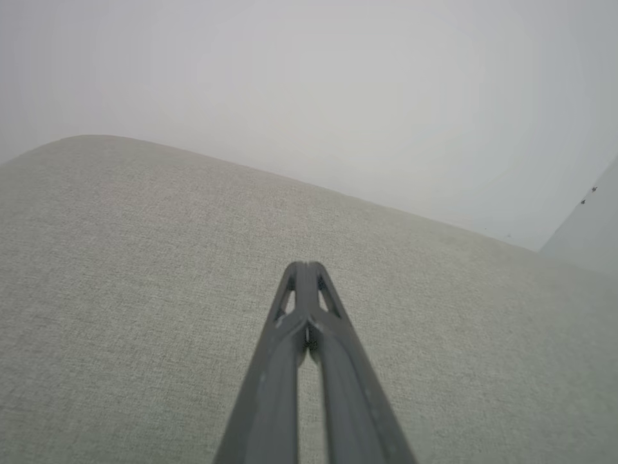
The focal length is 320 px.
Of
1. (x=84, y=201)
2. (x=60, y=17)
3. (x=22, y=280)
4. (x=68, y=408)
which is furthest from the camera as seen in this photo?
(x=60, y=17)

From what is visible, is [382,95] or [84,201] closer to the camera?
[84,201]

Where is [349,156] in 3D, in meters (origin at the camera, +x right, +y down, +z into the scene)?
(0.086, -0.164, 0.676)

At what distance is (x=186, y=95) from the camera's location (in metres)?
0.602

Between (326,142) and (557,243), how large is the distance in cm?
66.3

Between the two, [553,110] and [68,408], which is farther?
[553,110]

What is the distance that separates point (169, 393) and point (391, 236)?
0.305m

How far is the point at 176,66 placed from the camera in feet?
1.886

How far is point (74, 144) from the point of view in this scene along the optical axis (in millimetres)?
427

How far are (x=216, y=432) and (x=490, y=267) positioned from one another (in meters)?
0.385

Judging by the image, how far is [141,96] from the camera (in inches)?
23.60

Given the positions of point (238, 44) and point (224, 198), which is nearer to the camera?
point (224, 198)

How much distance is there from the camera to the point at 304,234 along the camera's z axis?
35.6 cm

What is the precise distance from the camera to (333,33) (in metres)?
0.551

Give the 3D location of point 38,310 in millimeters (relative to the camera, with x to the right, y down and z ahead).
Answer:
(-180, 53, 204)

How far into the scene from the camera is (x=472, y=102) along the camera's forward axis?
0.623 meters

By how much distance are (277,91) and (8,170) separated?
434 millimetres

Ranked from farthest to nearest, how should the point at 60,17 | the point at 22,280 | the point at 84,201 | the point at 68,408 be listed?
the point at 60,17 > the point at 84,201 > the point at 22,280 > the point at 68,408

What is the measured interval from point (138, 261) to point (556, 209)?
2.957 feet

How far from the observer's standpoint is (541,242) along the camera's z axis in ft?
2.661

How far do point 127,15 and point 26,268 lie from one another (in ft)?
1.708

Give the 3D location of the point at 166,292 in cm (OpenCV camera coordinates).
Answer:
(-11.0, 4.6, 24.2)

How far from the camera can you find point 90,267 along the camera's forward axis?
24.3cm
